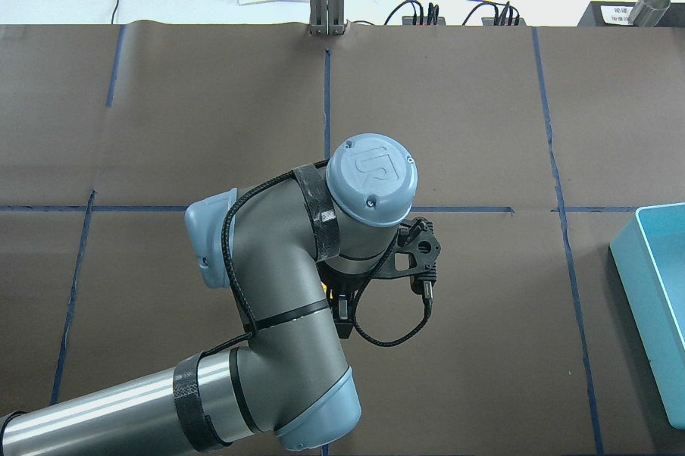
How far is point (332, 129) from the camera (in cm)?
95.4
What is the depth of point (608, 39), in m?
1.029
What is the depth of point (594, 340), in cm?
82.1
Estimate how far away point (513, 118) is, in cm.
97.3
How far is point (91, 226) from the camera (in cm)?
88.9
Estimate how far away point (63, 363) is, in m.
0.800
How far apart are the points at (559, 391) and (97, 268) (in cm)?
74.6
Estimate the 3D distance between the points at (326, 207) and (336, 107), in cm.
59.6
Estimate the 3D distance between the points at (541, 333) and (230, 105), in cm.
67.1
